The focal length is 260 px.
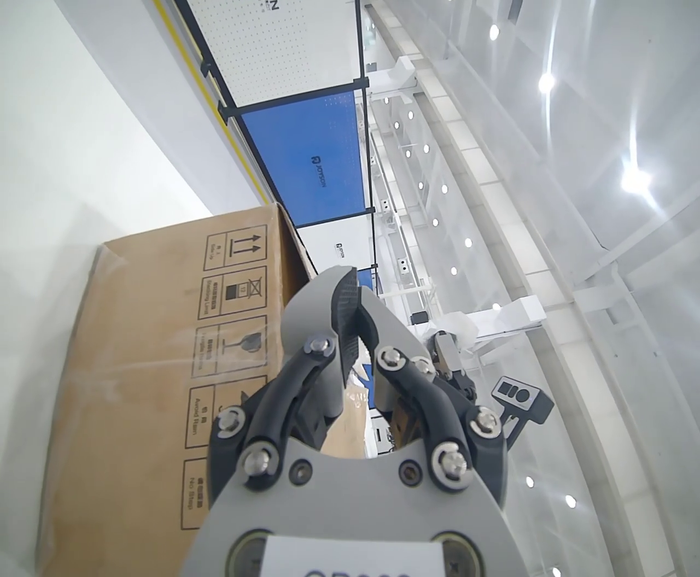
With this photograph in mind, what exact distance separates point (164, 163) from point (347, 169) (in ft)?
8.459

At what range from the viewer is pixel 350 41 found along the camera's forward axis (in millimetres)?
1707

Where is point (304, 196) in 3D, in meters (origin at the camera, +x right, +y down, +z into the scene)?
(-0.581, -1.021, 2.895)

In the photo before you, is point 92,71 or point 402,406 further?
point 92,71

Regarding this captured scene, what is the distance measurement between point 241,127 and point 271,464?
264.8 cm

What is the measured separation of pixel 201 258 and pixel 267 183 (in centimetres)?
279.0

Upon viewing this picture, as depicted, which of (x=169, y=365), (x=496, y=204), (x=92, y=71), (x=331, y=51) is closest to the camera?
(x=169, y=365)

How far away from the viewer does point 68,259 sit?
189 millimetres

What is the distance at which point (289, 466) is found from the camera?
2.45 inches

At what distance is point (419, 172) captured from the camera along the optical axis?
833.1 cm

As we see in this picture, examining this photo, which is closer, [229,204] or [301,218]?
[229,204]

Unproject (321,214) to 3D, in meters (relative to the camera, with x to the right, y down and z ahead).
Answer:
(-0.422, -0.905, 3.182)

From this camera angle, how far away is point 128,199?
257mm

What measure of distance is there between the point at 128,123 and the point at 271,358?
324mm

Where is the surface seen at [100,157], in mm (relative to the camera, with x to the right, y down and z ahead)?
(-243, -124, 231)

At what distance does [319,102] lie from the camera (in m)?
2.045

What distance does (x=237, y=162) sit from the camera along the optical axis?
2.134 metres

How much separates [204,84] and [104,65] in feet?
3.401

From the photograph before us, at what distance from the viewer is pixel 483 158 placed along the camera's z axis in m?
6.811

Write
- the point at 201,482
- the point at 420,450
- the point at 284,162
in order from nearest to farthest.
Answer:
the point at 420,450 < the point at 201,482 < the point at 284,162

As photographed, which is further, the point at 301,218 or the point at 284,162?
the point at 301,218

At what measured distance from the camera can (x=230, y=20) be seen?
148.5cm

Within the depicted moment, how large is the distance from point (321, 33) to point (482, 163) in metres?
6.457
